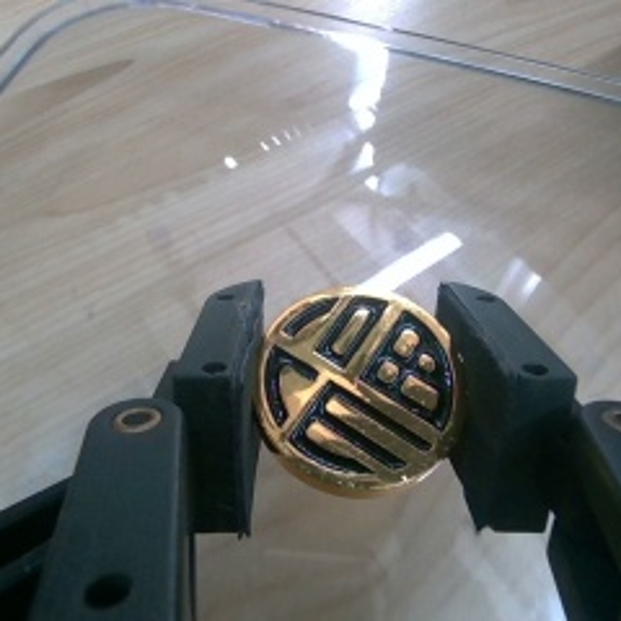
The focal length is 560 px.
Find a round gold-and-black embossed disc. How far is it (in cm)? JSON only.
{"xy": [360, 425], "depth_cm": 8.7}
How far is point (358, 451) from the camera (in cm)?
8.6
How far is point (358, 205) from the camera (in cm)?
18.1
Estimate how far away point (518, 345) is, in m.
0.082
